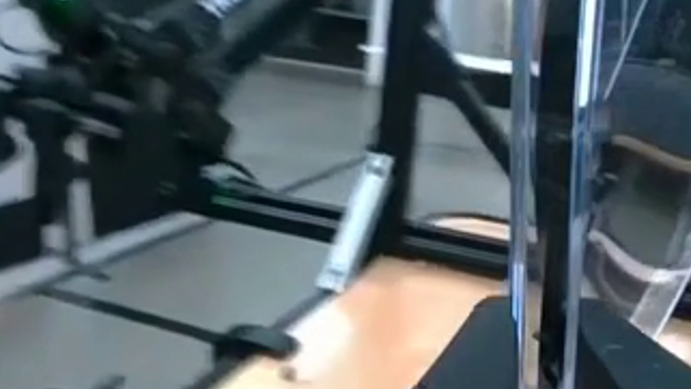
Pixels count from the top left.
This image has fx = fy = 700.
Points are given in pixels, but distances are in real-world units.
Operator: Tell me how far it is between the point at <166, 192> and the point at <199, 301>.
Robot: Approx. 66.8 in.
Operator: Let me know the depth of the point at <461, 99>.
Robot: Approx. 26.6 in.
Operator: Say which is more distant from the camera: the point at <166, 192> or the point at <373, 385>.
Robot: The point at <166, 192>.
Operator: What depth would a depth sensor at the camera report for the point at <188, 112>?
Robot: Approx. 31.0 in.
Operator: From where this photo was taken, how far away is the point at <153, 112>?
Robot: Approx. 30.0 in.
